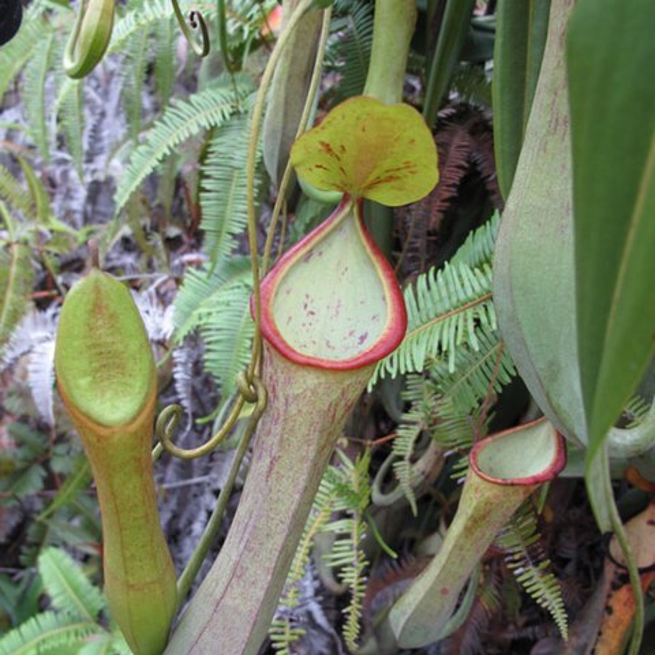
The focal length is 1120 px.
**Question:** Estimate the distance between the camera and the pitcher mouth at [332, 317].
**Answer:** 42.4 cm

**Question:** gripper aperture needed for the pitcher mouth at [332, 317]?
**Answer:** 5.4 cm

